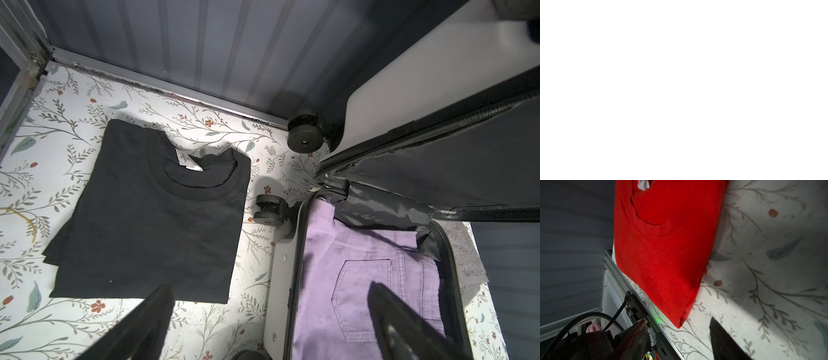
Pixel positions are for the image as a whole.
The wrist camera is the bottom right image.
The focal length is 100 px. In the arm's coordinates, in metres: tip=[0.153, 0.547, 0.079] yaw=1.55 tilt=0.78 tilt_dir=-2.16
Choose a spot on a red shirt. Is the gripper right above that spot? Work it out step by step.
Red shirt: at (664, 250)
Where the gripper would land: (707, 301)
Error right in the picture ≈ -0.060 m
Error up in the picture ≈ 0.071 m
Picture right, in the arm's axes = (cos(yaw), sin(yaw)) = (cos(1.55), sin(1.55)) = (0.021, 1.000)
Picture up, in the arm's axes = (-sin(yaw), cos(yaw)) = (-1.000, 0.021)
Move = error right · picture right + error up · picture up = -0.060 · (0.021, 1.000) + 0.071 · (-1.000, 0.021) = (-0.072, -0.059) m
New position = tip + move = (0.153, 0.547) + (-0.072, -0.059) = (0.081, 0.488) m
Length of the move = √((-0.072)² + (-0.059)²) = 0.093 m
Lined up (within 0.02 m)? 0.093 ≥ 0.02, so no
